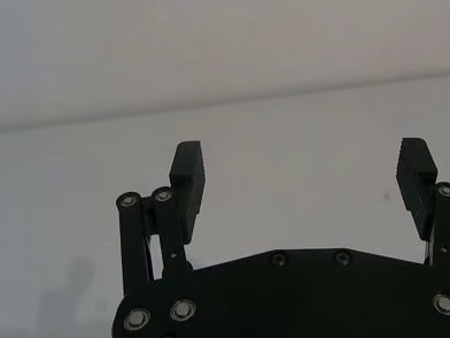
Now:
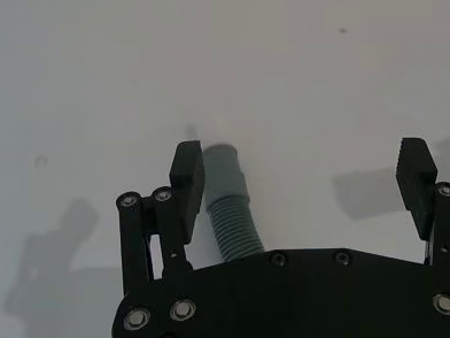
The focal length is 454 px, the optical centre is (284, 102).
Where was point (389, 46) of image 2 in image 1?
hidden
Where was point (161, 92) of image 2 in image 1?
[213, 252]
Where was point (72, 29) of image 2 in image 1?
[146, 184]
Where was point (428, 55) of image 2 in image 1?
out of view
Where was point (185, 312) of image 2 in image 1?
on the gripper
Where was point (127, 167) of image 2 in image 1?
hidden
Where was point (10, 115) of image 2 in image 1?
[84, 263]
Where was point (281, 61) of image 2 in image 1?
[325, 228]
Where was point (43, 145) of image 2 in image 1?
[105, 296]
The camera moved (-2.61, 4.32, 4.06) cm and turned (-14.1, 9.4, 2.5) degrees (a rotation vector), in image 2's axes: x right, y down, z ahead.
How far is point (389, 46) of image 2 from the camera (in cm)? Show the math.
Match in image 1: hidden, so can't triangulate
Estimated depth: about 37.9 cm
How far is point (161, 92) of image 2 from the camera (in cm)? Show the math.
Match in image 1: (213, 252)
Lens distortion: small
With the camera's turn undone = (213, 252) rotated by (14.1, -9.4, -2.5) degrees = (144, 143)
Shift in y = 143 - 92 = 51 px
Pixels from centre = 143 - 102 = 41 px
Depth = (focal length * move down - pixels from centre * move ahead) / shift = (454 * 4.32 - 41 * 4.06) / 51 = (1961.28 - 166.46) / 51 = 1794.82 / 51 = 35.2 cm
